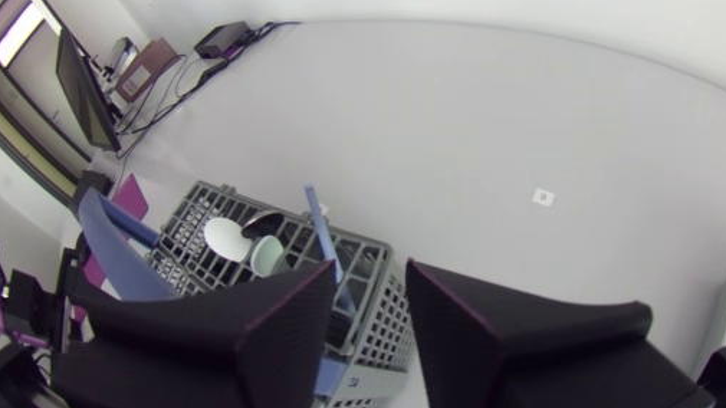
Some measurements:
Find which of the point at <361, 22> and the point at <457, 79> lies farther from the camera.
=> the point at <361, 22>
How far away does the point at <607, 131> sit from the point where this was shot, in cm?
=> 26.5 cm
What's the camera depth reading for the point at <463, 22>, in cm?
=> 46.0 cm
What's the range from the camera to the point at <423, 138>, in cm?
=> 36.1 cm
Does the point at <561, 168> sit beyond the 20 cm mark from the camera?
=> yes
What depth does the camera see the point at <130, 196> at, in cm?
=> 62.4 cm
